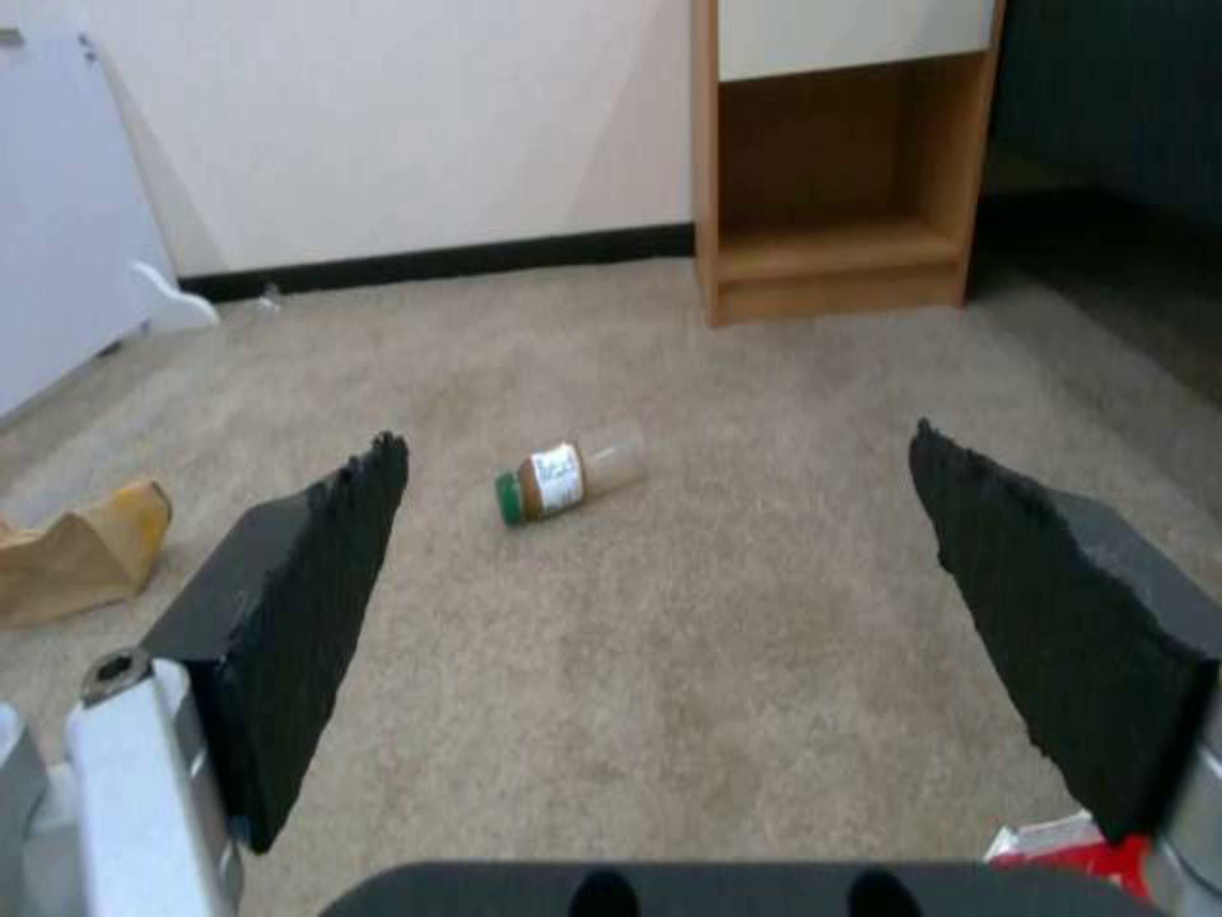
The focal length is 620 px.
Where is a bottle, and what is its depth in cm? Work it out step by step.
Position in the image: (574, 473)
Edge pixels: (498, 501), (643, 446)
Apparent size = sqrt((643 - 498)**2 + (501 - 446)**2) = 155 px
Actual size ~ 16.7 cm
Distance = focal length * actual size / apparent size = 620 * 16.7 / 155 = 66.8 cm
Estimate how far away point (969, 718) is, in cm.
45.0
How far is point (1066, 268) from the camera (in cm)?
102.4
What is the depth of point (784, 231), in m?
1.09
